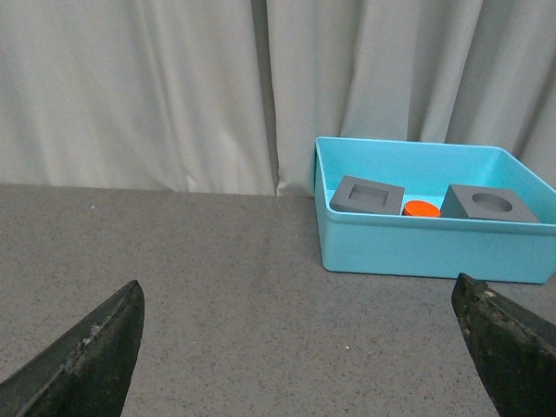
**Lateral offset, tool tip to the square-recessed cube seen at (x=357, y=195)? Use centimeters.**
right: 13.0 centimeters

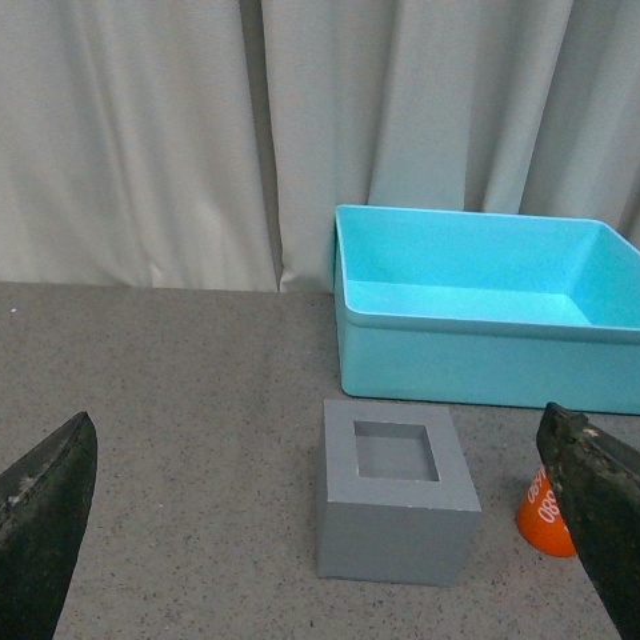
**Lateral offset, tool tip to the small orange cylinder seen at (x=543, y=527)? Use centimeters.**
right: 18.7 centimeters

